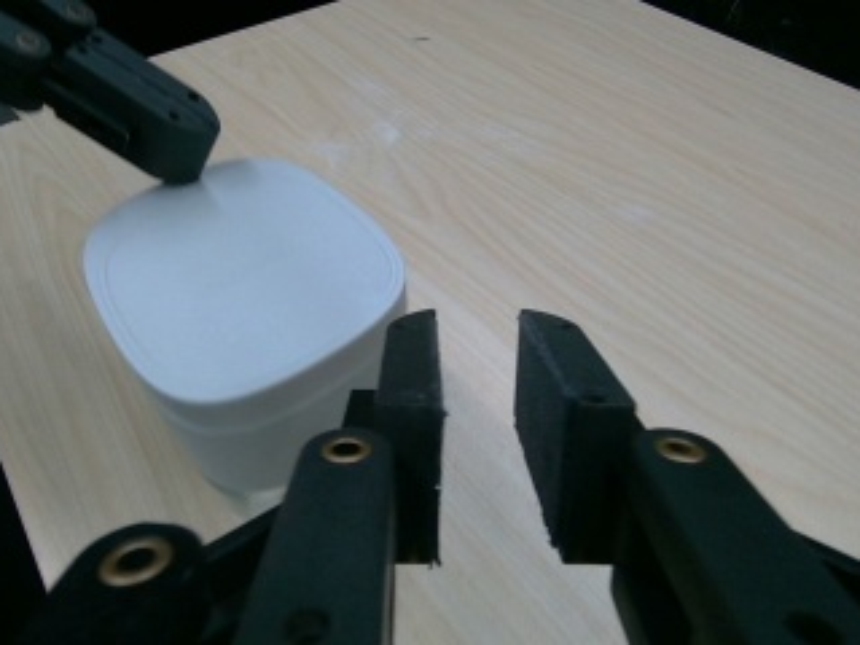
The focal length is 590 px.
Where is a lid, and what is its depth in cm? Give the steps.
Location: (243, 267)
Edge pixels: (113, 337), (363, 212)
Size in pixels = √((363 - 113)² + (337 - 212)²) = 280 px
True size ≈ 7.2 cm
Depth = focal length × true size / size in pixels = 590 × 7.2 / 280 = 15.2 cm
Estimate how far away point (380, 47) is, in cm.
48.1
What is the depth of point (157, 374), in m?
0.133
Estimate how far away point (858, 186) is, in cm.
36.9
